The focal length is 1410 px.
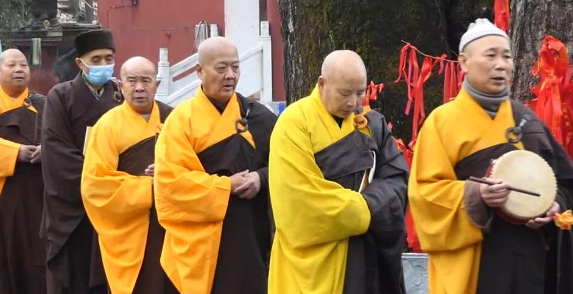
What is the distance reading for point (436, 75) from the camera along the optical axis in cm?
843

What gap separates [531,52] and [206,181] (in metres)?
1.83

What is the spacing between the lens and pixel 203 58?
6258 mm

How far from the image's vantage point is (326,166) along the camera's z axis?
5.48 m

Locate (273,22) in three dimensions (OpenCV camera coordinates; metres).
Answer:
(-0.19, -1.74, 19.86)

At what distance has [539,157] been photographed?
486 centimetres

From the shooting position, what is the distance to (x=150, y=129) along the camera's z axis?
7014 mm

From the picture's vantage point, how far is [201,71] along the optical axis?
246 inches

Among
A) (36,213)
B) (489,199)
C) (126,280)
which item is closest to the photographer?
(489,199)

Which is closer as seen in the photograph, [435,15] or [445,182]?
[445,182]

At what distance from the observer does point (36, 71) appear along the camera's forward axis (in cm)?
2262

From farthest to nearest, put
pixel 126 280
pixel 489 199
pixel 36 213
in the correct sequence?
pixel 36 213, pixel 126 280, pixel 489 199

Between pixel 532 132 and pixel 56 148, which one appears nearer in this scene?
pixel 532 132

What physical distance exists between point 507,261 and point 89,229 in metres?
3.32

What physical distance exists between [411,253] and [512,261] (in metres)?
2.02

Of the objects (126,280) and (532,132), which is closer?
(532,132)

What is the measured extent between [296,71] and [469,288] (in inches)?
146

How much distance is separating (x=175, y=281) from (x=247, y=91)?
40.3 ft

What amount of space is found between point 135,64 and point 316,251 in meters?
2.01

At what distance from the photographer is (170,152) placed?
6148 millimetres

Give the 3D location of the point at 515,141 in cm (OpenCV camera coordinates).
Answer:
(81, -2, 498)

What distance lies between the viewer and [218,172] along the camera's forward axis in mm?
6192

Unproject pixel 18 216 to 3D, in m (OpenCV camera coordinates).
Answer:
(-1.57, 0.41, 8.37)
